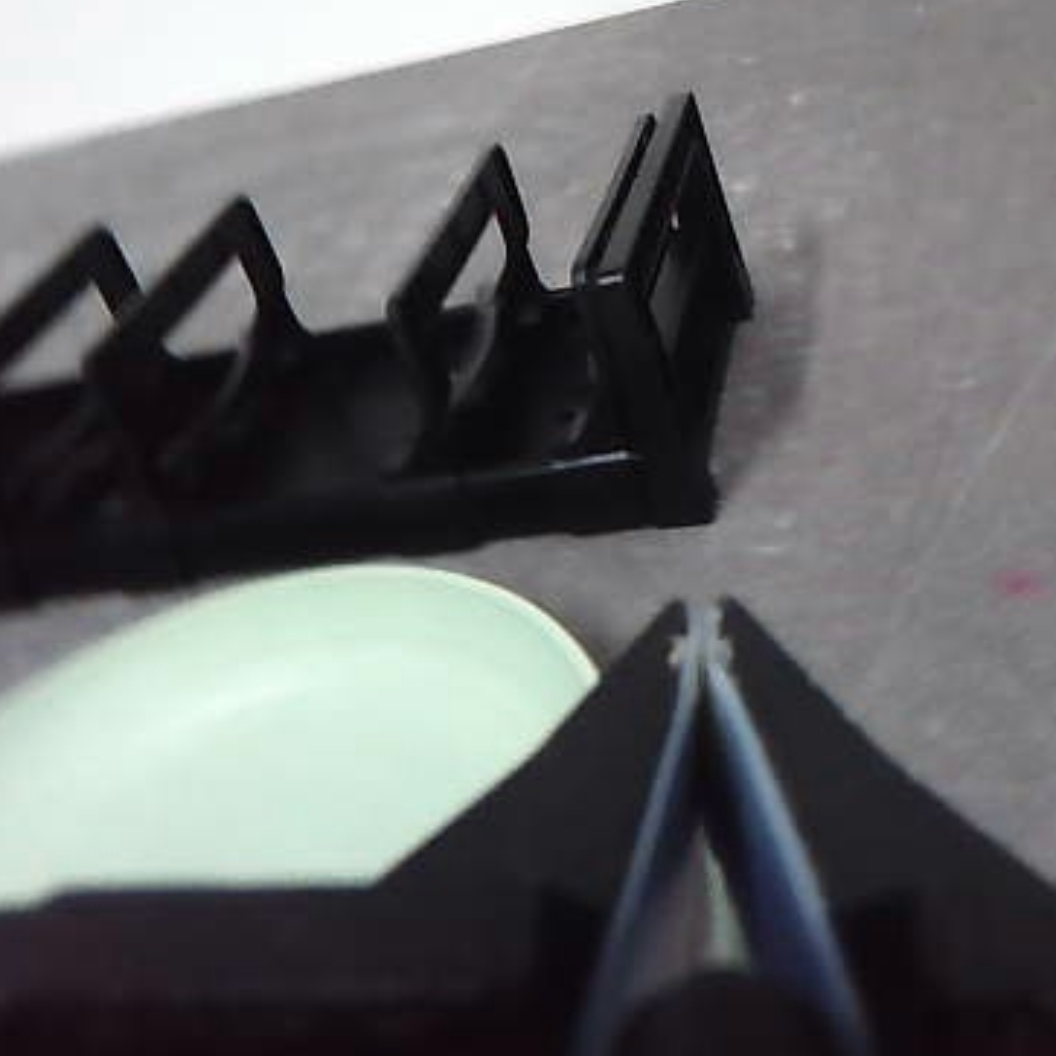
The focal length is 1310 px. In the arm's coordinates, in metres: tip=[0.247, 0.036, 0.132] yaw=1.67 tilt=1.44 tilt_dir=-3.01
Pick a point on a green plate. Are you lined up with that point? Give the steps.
Green plate: at (283, 731)
Where the gripper would land if lowered straight down: below the image
Offset right in the image ≈ -0.140 m
Offset up in the image ≈ 0.142 m
Image right, in the arm's axes = (cos(yaw), sin(yaw)) = (cos(1.67), sin(1.67)) = (-0.099, 0.995)
Image up, in the arm's axes = (-sin(yaw), cos(yaw)) = (-0.995, -0.099)
Move = offset right × image right + offset up × image up = -0.140 × (-0.099, 0.995) + 0.142 × (-0.995, -0.099) = (-0.127, -0.153) m
Goal = tip + move = (0.247, 0.036) + (-0.127, -0.153) = (0.120, -0.117) m
Length of the move = √((-0.127)² + (-0.153)²) = 0.199 m
Lined up (within 0.02 m)? 0.199 ≥ 0.02, so no
